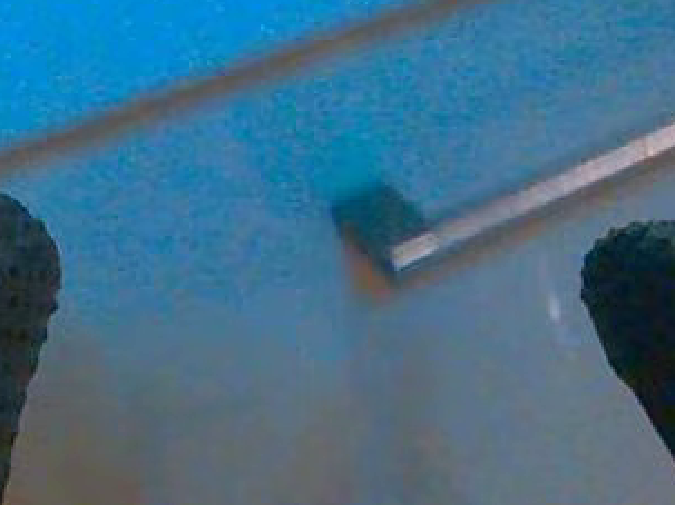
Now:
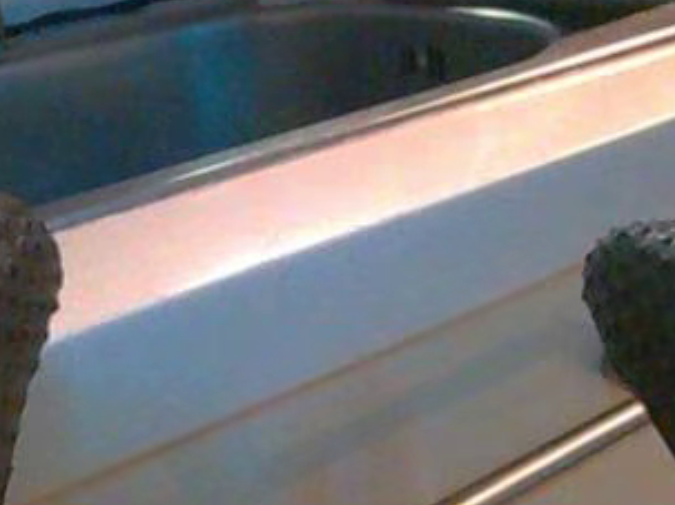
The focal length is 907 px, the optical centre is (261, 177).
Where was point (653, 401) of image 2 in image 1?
on the gripper
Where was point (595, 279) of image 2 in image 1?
on the gripper
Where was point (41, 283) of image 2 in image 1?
on the gripper
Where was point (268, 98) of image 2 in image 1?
out of view
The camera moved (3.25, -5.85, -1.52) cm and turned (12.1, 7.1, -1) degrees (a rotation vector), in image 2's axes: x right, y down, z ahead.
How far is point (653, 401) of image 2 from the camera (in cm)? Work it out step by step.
Match in image 1: it moves with the camera, so can't triangulate
Depth by eye ≈ 9.0 cm
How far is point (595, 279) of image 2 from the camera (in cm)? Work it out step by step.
Match in image 1: it moves with the camera, so can't triangulate
Depth by eye ≈ 10.2 cm
